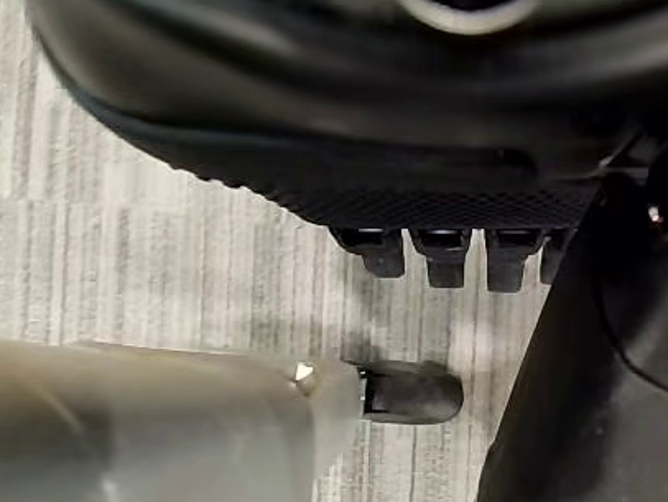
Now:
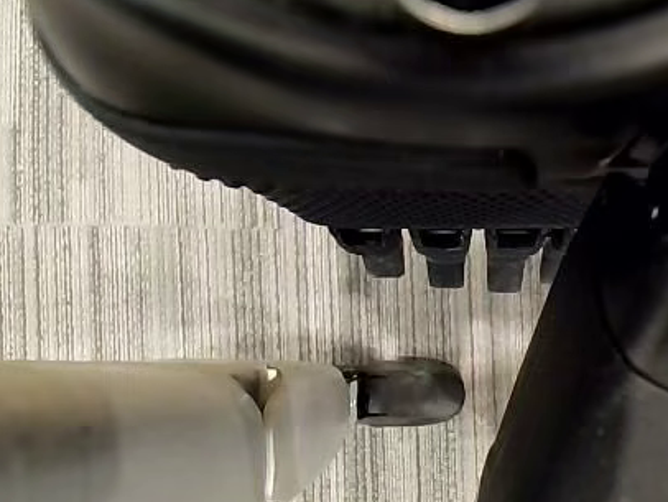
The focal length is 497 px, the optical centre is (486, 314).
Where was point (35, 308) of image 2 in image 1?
[61, 282]
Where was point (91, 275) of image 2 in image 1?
[118, 255]
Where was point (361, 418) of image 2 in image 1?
[365, 414]
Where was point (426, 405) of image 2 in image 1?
[427, 406]
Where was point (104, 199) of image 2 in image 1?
[137, 184]
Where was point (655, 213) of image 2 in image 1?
on the gripper
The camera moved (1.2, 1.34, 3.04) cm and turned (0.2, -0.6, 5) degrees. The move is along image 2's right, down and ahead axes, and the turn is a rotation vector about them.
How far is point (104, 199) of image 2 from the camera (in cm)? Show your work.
Same point in image 1: (137, 184)
Lens distortion: small
With the camera's turn undone = (137, 184) rotated by (-0.2, 0.6, -5) degrees = (135, 217)
Shift in x = 135 - 104 = 31 px
Pixels from centre = 135 - 486 = -351 px
Depth = (focal length × move right - pixels from centre × move ahead) / shift = (497 × 1.2 - (-351) × 3.04) / 31 = (596.4 - (-1067.04)) / 31 = 1663.44 / 31 = 53.7 cm
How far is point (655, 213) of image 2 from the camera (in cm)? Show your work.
Same point in image 1: it moves with the camera, so can't triangulate
Depth by eye ≈ 6.7 cm
